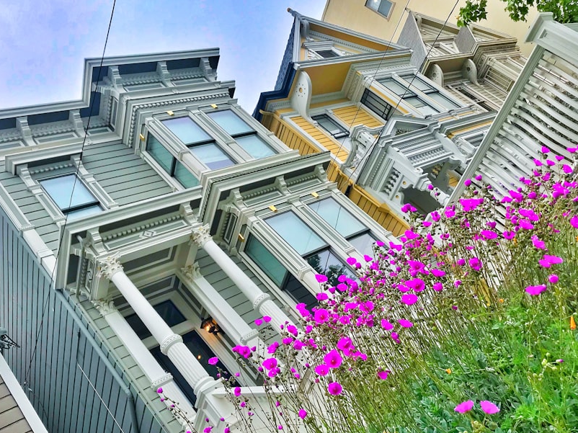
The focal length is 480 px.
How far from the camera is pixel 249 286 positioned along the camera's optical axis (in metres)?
7.24

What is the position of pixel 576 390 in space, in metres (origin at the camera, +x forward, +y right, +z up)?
(2.08, 1.27, -0.77)

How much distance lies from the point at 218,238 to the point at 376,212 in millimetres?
3493

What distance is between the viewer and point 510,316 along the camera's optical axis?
2.71 m

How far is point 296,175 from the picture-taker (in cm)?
915

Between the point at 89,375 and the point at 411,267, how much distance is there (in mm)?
6077

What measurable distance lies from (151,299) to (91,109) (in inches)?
149

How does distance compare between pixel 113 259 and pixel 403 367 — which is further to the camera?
pixel 113 259

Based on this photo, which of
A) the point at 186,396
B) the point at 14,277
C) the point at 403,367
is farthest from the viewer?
the point at 14,277

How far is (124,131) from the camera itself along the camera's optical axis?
1013 cm

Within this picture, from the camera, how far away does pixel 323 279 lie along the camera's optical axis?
11.5 feet

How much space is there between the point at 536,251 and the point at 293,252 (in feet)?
17.3

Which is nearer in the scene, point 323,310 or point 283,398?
point 323,310

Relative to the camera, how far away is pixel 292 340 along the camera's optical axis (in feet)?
10.8

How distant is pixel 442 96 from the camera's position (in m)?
13.4

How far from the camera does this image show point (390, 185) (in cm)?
983

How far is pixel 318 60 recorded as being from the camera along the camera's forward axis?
12.2 meters

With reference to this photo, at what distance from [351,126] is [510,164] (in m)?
7.37

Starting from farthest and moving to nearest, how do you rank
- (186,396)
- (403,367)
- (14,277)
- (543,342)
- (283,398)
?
(14,277), (186,396), (283,398), (403,367), (543,342)

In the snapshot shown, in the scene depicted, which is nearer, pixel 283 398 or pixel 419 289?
pixel 419 289

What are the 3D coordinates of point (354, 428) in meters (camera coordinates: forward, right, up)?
(2.80, 0.39, -1.25)

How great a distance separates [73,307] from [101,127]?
4.41 m

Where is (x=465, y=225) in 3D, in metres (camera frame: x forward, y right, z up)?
(3.28, 1.22, -0.06)
